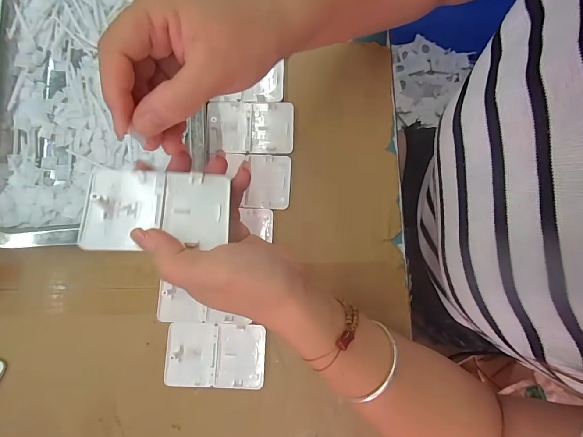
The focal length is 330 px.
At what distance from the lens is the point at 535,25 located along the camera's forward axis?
0.20m

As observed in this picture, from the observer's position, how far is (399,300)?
11.84 inches

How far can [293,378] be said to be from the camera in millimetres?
289

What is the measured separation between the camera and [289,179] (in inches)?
12.62

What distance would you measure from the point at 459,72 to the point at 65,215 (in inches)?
43.52

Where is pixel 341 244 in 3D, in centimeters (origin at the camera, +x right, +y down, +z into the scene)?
(4.7, 2.4, 31.1)

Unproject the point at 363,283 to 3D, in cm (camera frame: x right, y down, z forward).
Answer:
(6.5, 5.9, 30.4)

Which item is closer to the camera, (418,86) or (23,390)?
(23,390)

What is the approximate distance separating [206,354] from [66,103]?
280 mm

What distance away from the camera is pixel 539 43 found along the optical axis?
19.9 cm

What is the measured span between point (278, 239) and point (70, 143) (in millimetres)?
224

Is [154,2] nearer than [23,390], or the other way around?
[154,2]

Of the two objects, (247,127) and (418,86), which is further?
(418,86)

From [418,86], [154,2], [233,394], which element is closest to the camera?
[154,2]

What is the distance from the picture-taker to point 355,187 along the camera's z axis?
0.32 meters

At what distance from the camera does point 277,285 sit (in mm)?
198

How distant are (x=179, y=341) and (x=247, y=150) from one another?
18.7cm

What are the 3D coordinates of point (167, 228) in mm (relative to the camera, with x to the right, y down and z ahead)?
(-78, 6, 207)

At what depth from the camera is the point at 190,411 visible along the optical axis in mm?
285

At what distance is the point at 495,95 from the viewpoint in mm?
222

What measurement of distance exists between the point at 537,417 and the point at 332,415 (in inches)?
6.08

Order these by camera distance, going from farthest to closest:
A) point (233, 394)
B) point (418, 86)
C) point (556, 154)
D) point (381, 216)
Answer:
point (418, 86)
point (381, 216)
point (233, 394)
point (556, 154)

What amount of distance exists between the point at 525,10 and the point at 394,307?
23.6 centimetres
